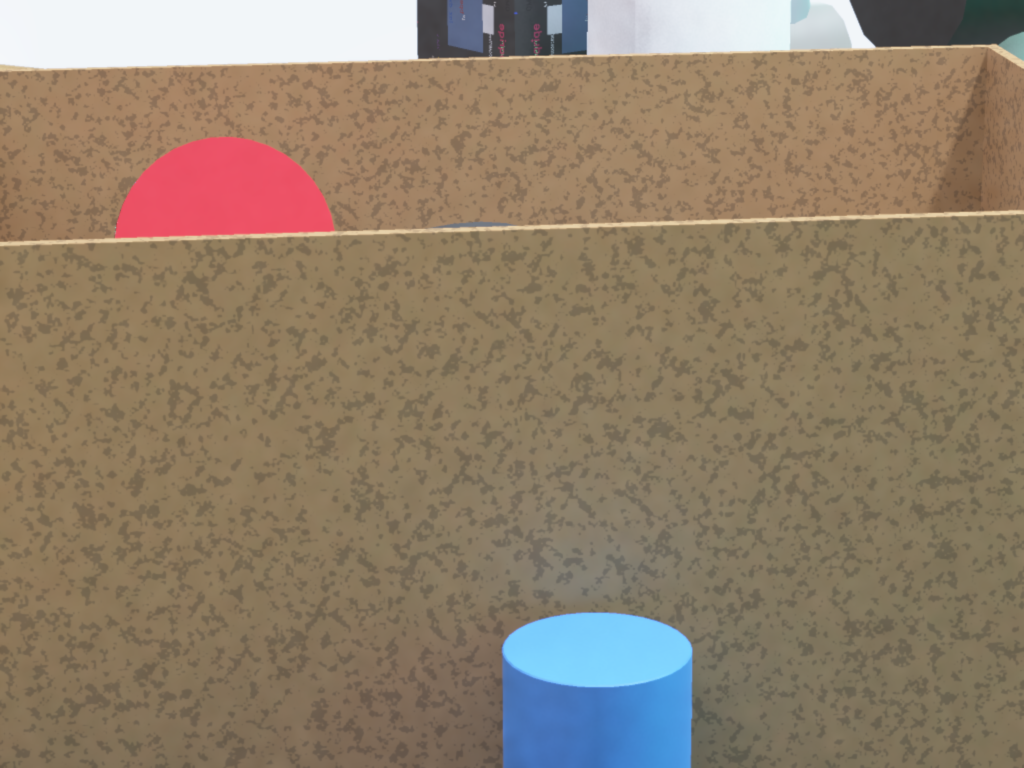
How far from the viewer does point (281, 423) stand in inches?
27.65

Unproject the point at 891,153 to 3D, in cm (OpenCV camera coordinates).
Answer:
(13.8, -8.4, 96.3)

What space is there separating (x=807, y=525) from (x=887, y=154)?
10.74 inches

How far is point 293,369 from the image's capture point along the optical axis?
2.291 feet

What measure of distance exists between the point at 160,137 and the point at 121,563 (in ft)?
0.865

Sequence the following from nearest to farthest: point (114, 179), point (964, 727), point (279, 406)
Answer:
point (279, 406), point (964, 727), point (114, 179)

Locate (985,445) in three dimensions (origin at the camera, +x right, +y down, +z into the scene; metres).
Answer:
(0.130, 0.017, 0.725)

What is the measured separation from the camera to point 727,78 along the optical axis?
37.37 inches

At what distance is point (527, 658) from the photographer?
0.692 m

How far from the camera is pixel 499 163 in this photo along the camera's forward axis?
950 millimetres

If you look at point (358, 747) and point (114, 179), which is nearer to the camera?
point (358, 747)

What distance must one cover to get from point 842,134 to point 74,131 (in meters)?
0.275

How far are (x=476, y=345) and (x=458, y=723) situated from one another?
109mm

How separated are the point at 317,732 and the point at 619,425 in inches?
4.71

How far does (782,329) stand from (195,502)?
0.164 m

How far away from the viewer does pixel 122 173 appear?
0.937 metres

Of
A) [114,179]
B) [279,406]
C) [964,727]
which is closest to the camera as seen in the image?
[279,406]

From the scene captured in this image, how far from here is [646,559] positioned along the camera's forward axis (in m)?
0.724

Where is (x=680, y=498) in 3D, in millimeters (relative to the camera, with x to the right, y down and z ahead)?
(46, 31, 720)

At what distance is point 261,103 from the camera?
3.067 feet

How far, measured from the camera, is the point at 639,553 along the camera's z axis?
0.723 meters

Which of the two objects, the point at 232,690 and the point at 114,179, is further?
the point at 114,179
